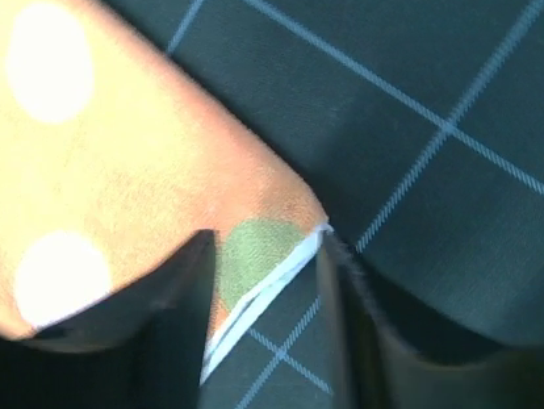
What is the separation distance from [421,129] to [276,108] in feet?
0.177

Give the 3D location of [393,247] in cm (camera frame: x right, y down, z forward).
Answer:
(4.5, 1.6, 19.1)

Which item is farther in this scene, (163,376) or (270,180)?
(270,180)

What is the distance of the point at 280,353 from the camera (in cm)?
20.8

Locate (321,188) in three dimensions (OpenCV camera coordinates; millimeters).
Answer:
(19, -6, 195)

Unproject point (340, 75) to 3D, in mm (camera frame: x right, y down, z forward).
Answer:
(25, -47, 188)

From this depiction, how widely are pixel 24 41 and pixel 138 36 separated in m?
0.050

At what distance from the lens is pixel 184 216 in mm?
197

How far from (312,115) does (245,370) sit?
0.106m

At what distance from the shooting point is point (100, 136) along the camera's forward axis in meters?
0.206

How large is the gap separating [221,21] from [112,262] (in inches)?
4.18

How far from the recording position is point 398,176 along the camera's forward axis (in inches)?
7.37

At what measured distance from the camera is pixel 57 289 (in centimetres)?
22.2

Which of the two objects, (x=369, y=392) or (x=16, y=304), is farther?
(x=16, y=304)

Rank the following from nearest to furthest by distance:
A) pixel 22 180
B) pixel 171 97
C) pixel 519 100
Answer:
pixel 519 100 < pixel 171 97 < pixel 22 180

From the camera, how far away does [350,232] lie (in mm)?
194

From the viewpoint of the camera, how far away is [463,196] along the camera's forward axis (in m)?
0.182

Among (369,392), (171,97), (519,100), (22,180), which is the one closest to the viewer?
(369,392)

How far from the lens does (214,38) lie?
19.7 cm

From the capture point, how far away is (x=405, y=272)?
0.191m

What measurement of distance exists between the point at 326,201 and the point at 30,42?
138mm

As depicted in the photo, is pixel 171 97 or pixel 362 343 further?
pixel 171 97

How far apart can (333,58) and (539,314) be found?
0.117 metres
